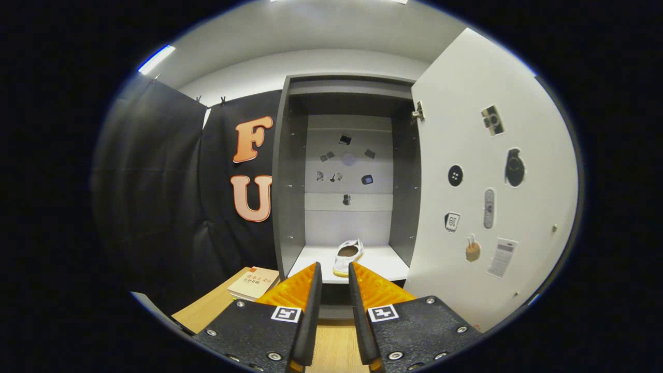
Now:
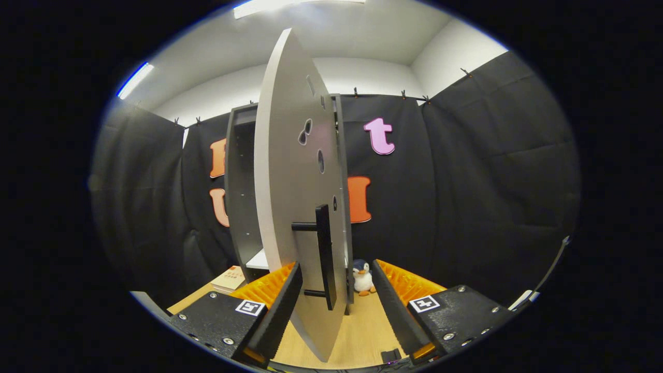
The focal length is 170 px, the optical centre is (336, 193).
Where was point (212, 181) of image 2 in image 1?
[234, 167]
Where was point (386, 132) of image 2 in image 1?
hidden
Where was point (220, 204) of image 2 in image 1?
[242, 193]
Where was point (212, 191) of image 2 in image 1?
[234, 179]
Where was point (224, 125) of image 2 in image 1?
[254, 105]
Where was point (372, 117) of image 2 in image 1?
hidden
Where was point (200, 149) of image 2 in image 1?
[223, 130]
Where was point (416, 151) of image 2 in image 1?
hidden
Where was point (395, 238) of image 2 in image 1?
hidden
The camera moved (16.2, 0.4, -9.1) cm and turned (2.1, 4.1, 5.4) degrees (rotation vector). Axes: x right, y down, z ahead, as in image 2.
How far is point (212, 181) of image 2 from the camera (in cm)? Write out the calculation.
In image 1: (234, 167)
Lens distortion: too large to triangulate
Depth by eye ~ 90.0 cm
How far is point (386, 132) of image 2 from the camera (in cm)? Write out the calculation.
In image 1: hidden, so can't triangulate
Depth by eye ~ 90.9 cm
